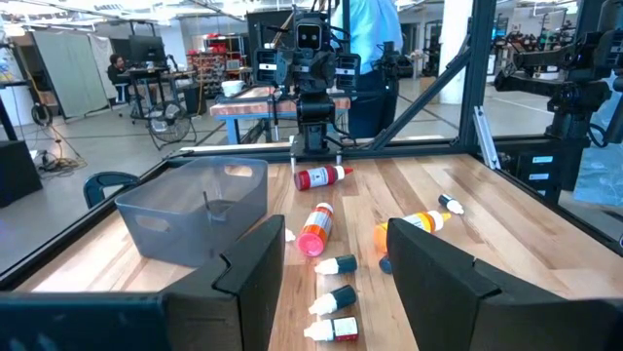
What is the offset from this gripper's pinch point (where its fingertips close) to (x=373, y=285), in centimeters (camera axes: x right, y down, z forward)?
(5.6, 9.9, 23.9)

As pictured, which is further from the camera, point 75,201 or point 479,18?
point 75,201

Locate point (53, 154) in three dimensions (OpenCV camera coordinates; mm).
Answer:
(-2985, -272, 3574)

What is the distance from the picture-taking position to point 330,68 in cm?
54.2

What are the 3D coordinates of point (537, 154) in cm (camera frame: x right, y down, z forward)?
(53.1, -5.6, 73.8)

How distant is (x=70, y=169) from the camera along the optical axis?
3466mm

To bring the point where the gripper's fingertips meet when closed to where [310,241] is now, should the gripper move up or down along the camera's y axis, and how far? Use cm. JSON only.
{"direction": "down", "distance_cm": 6.0}

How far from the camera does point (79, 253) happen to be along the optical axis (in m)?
0.44

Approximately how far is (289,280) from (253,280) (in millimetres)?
313

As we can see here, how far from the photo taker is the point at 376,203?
54.1cm

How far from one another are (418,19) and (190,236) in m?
4.38

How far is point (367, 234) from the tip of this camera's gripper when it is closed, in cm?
35.0

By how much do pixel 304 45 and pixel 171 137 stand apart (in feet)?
12.56

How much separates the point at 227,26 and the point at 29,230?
325.0 cm

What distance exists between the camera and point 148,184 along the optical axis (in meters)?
0.44

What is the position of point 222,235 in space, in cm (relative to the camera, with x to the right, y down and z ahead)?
(-12.1, 7.6, 41.7)

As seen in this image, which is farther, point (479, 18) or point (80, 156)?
point (80, 156)

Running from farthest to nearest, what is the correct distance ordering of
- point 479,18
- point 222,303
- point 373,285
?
1. point 479,18
2. point 373,285
3. point 222,303

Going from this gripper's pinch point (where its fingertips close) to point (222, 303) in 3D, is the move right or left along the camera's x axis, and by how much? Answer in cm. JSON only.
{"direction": "left", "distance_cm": 2.5}

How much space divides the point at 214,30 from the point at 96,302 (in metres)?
4.84

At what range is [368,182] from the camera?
628 millimetres

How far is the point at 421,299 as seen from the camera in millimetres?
81

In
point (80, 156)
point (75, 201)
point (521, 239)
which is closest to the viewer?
point (521, 239)

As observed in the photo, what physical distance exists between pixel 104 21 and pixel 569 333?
503.1 centimetres

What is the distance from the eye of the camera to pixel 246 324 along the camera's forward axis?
0.208ft

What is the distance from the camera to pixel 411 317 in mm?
88

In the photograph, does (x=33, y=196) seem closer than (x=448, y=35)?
Yes
